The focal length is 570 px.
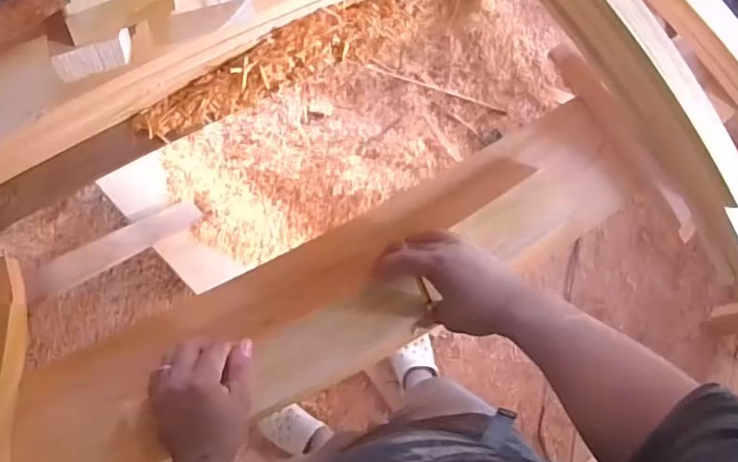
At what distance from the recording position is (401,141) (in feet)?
4.788

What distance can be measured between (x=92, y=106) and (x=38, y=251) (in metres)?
1.004

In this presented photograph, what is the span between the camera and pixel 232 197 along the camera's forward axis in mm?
1286

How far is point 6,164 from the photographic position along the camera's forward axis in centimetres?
46.0

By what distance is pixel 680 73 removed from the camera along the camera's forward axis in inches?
24.19

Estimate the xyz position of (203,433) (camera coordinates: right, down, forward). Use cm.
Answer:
(-14.4, 18.9, 48.3)

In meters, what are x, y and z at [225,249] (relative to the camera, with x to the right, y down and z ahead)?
(-0.304, 0.041, 1.179)

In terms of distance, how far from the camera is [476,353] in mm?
1520

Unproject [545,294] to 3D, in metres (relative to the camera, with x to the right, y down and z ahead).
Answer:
(0.159, 0.058, 0.489)

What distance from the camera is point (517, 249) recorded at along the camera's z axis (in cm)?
61.6

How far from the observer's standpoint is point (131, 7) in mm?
368

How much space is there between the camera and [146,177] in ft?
3.746

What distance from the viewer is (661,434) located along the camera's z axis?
0.345 metres

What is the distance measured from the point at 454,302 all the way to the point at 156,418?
309 mm
